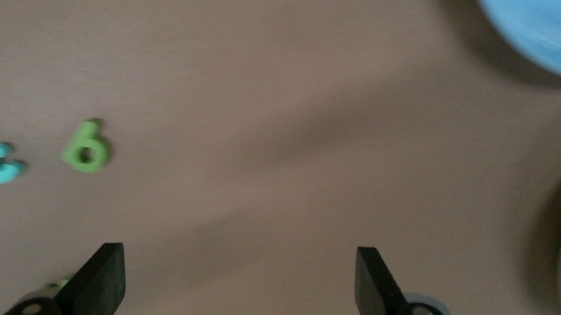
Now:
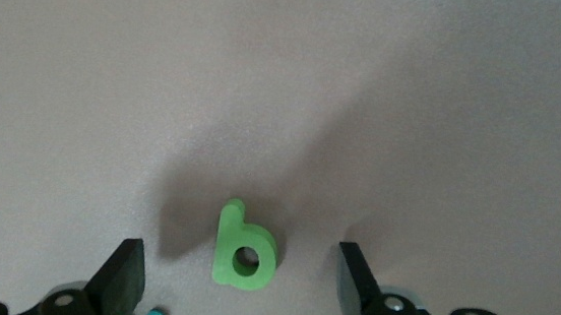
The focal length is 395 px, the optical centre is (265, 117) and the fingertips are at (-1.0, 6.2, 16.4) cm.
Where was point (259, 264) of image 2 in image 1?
[90, 160]
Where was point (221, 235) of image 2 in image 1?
[73, 136]
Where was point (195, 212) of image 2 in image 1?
[62, 116]
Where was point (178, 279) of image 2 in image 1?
[38, 149]
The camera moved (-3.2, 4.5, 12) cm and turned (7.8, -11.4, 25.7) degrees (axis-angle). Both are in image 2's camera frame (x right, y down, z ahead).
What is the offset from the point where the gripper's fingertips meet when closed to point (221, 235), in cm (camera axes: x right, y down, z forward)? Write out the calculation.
In image 1: (73, 136)
Lens distortion: small
Corrected for the turn = (73, 136) rotated by (-7.8, 11.4, -25.7) degrees = (194, 248)
Shift in x = 194 − 221 = -27 px
Pixels from centre = 194 − 265 = -71 px
Depth = (focal length × move right − pixels from centre × move ahead) ÷ shift = (395 × (-3.2) − (-71) × 12) ÷ (-27) = (-1264 − (-852)) ÷ (-27) = -412 ÷ (-27) = 15.3 cm
Right of the camera = (x − centre x) × depth ÷ focal length = (221 − 265) × 15.3 ÷ 395 = -1.7 cm
Down from the camera = (y − centre y) × depth ÷ focal length = (235 − 117) × 15.3 ÷ 395 = 4.6 cm
From the fingertips = (right, down, depth) − fingertips = (-1.7, 4.6, 15.3) − (-1.0, 6.2, 16.4) = (-0.7, -1.6, -1.1) cm
Is that point where the fingertips would close? no
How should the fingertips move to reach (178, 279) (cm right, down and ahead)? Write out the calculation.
In image 1: (38, 149)
Lens distortion: small
Corrected for the turn = (38, 149) rotated by (-7.8, 11.4, -25.7) degrees = (170, 273)
Shift in x = 170 − 178 = -8 px, too small to triangulate
Depth ≈ 16.6 cm
Right of the camera = (x − centre x) × depth ÷ focal length = (178 − 265) × 16.6 ÷ 395 = -3.7 cm
Down from the camera = (y − centre y) × depth ÷ focal length = (279 − 117) × 16.6 ÷ 395 = 6.8 cm
From the fingertips = (right, down, depth) − fingertips = (-3.7, 6.8, 16.6) − (-1.0, 6.2, 16.4) = (-2.7, 0.6, 0.2) cm
Is that point where the fingertips would close? maybe
